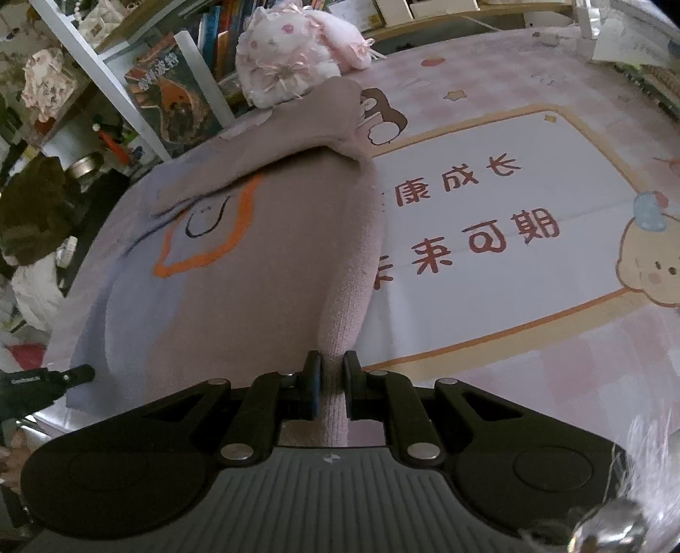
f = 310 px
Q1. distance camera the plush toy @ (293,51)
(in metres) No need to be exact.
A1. 0.38 metres

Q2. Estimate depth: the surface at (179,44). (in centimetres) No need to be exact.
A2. 39 centimetres

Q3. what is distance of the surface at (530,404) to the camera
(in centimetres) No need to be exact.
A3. 12 centimetres

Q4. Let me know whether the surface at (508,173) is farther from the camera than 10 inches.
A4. no

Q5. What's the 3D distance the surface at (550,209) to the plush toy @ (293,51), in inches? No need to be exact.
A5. 17 inches

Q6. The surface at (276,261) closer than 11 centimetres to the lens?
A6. no

